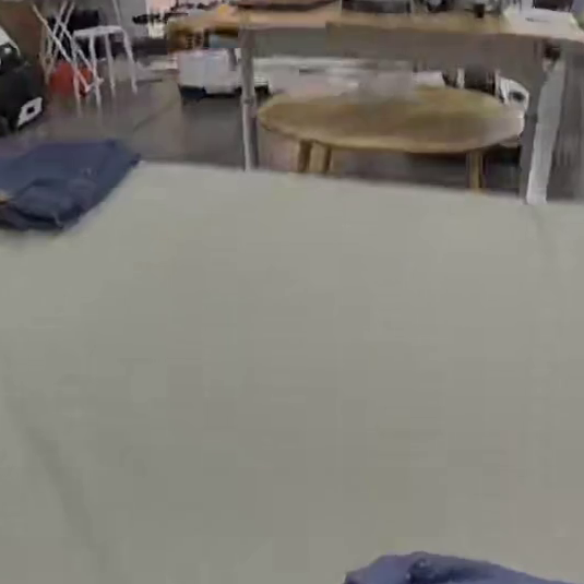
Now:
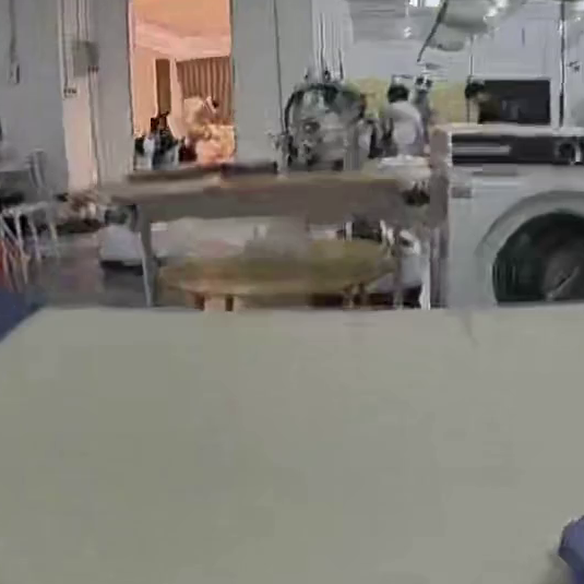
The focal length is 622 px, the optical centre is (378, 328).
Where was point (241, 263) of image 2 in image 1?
[347, 108]
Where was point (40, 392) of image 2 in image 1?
[157, 291]
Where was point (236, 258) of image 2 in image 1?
[341, 101]
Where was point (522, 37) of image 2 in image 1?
out of view
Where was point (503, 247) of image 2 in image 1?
out of view
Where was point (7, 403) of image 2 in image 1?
[113, 307]
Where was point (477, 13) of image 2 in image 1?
out of view
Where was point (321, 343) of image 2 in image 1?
[504, 242]
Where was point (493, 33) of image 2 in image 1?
out of view
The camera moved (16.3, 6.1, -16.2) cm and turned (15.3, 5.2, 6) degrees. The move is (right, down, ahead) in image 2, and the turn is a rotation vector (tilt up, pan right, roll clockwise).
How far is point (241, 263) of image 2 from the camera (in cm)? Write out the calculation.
Same point in image 1: (347, 108)
Lens distortion: too large to triangulate
Estimated depth: about 197.6 cm
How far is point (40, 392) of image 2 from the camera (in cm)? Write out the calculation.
Same point in image 1: (157, 291)
Lens distortion: too large to triangulate
Estimated depth: about 70.8 cm
